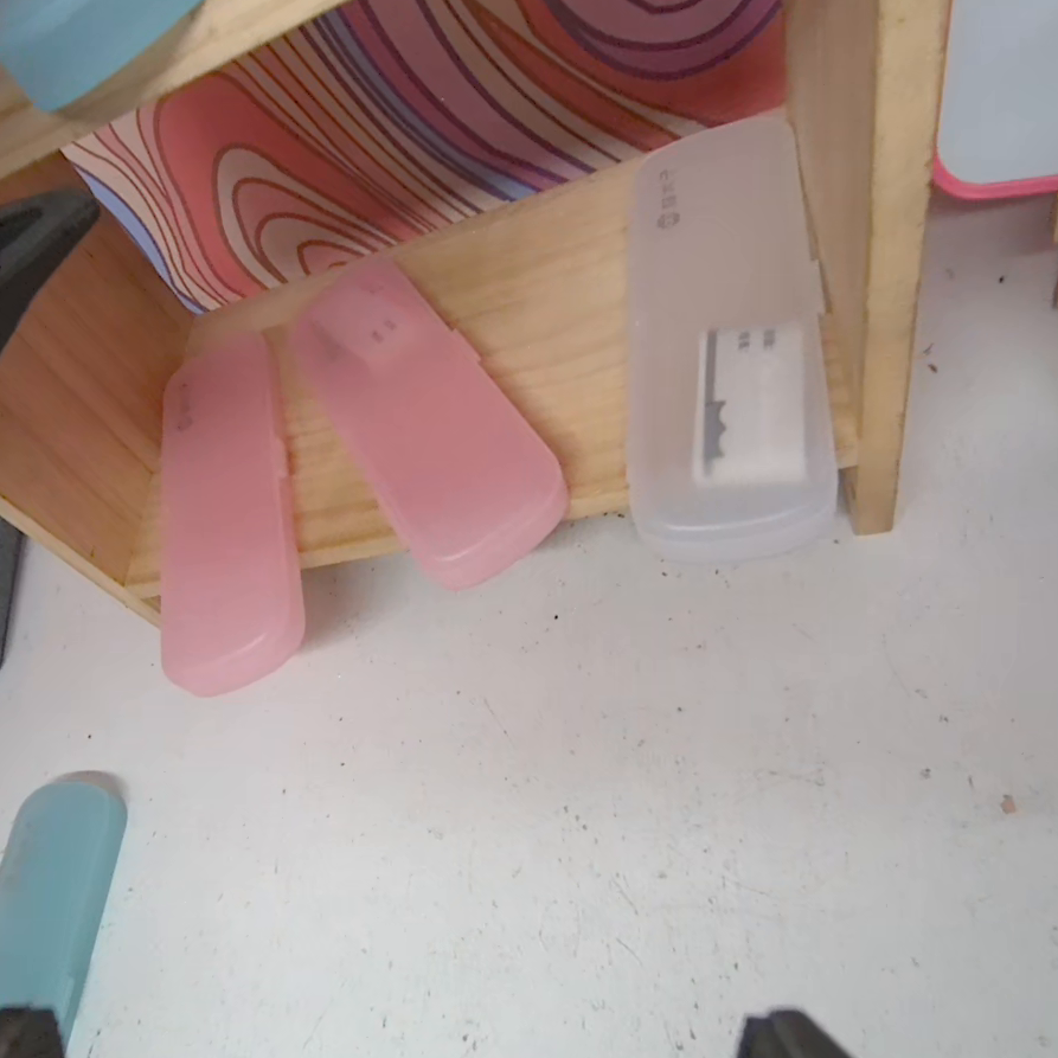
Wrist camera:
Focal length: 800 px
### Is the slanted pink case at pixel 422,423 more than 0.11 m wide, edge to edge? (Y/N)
N

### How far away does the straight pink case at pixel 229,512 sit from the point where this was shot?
I'd say 0.424 m.

